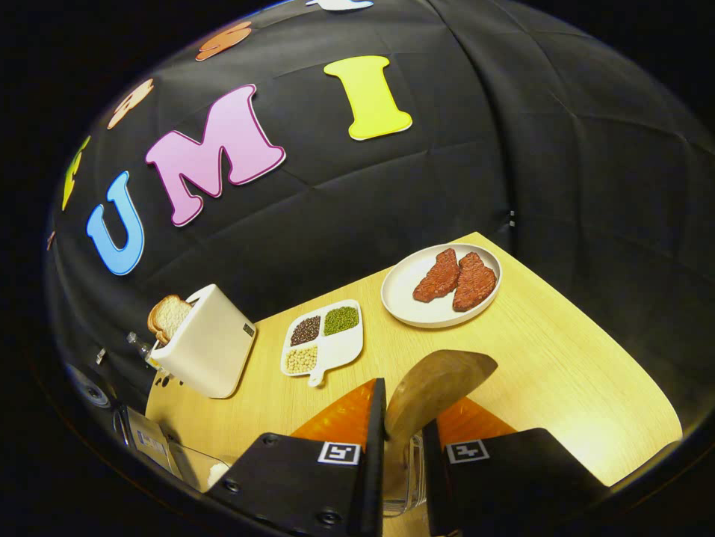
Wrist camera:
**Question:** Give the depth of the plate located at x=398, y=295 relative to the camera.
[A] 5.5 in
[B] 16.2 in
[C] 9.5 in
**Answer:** [B]

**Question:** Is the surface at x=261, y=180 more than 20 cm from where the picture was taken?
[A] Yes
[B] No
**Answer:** [A]

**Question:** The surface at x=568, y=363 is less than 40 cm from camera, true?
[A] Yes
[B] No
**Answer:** [A]

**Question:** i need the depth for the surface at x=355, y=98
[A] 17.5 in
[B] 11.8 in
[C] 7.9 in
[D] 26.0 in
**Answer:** [A]

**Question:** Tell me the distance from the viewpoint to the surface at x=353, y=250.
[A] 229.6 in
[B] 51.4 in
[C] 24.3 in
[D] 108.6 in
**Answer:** [C]

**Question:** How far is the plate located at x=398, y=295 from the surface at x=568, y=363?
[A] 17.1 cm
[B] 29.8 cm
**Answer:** [B]

